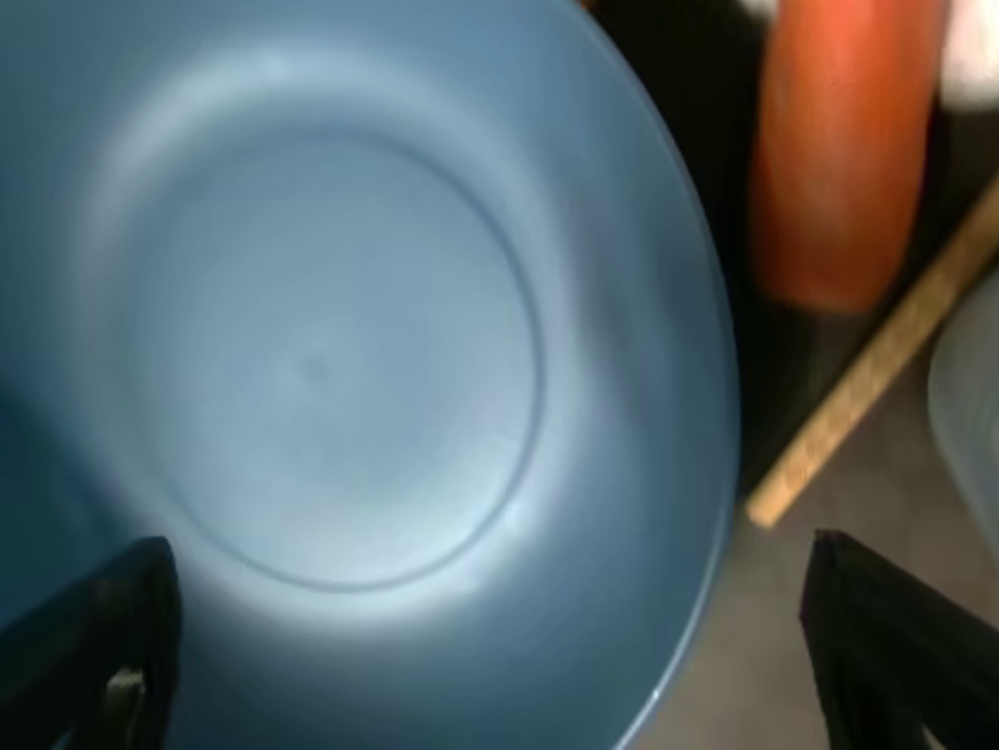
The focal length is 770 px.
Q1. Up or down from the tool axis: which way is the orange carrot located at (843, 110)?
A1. The gripper should go up.

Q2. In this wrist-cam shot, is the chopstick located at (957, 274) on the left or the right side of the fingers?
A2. I'm going with right.

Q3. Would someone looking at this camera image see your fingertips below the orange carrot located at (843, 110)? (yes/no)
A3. Yes.

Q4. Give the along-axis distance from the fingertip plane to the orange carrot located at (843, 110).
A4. About 64 mm, forward only.

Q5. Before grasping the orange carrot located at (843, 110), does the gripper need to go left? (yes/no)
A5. no

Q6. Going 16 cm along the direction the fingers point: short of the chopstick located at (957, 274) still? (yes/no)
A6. no

